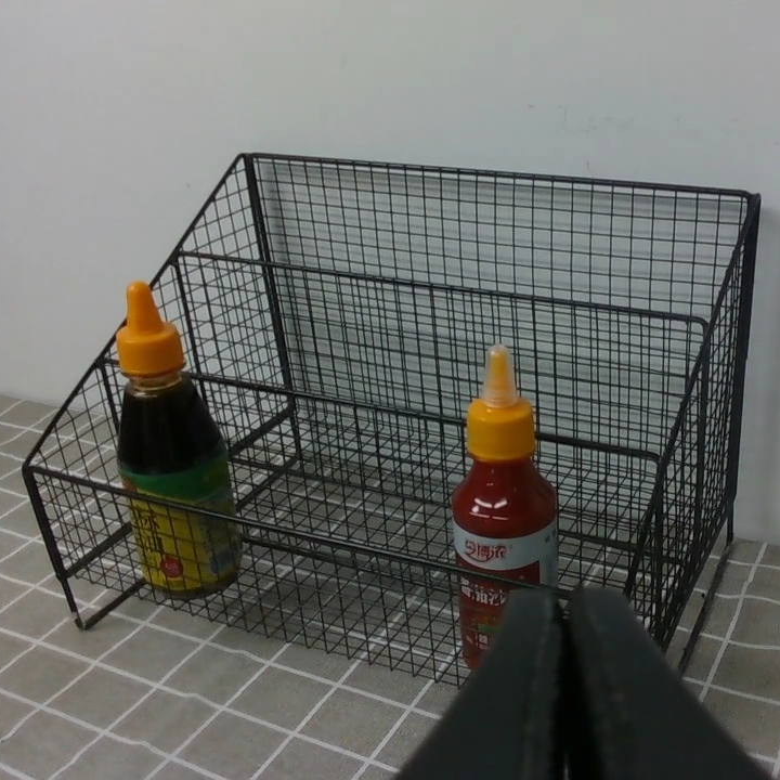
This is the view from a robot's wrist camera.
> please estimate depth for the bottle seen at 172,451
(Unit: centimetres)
53.2 centimetres.
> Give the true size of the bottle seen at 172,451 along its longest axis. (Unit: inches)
7.1 inches.
